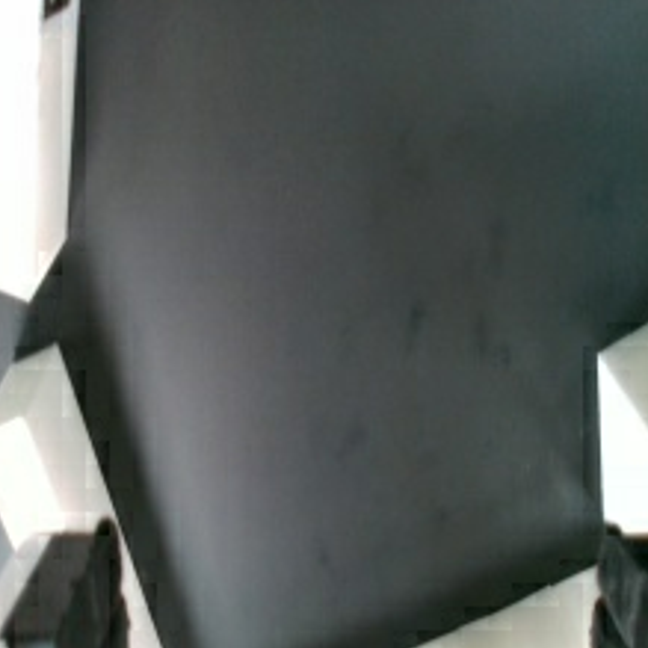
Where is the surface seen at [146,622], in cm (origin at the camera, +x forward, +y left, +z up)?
(23.9, 9.0, -8.5)

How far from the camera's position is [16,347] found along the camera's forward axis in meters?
0.194

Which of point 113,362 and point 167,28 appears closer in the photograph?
point 167,28

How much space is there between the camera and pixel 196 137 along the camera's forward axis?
17.7 cm

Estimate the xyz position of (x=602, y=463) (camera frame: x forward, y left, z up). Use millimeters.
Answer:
(232, -138, -39)

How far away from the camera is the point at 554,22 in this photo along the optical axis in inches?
6.87

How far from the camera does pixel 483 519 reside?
23.7 cm

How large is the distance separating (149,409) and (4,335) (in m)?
0.059

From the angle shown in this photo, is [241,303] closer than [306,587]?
Yes

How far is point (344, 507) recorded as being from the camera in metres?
0.229

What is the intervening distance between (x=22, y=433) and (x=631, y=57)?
0.806 ft

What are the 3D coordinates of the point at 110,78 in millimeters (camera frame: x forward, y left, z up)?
(169, 77, 50)

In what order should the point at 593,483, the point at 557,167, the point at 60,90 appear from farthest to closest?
the point at 593,483
the point at 557,167
the point at 60,90

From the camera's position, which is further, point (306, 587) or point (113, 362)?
point (306, 587)

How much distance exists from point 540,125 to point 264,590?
0.176m

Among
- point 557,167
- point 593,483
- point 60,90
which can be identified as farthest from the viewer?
point 593,483

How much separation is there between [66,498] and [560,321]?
0.216 meters

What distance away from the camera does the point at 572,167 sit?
0.624ft

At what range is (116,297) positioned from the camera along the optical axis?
0.191 metres

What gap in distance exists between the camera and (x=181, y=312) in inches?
7.69

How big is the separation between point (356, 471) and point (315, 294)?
0.188ft

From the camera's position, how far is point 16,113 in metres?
0.141

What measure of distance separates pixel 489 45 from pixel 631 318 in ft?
0.337
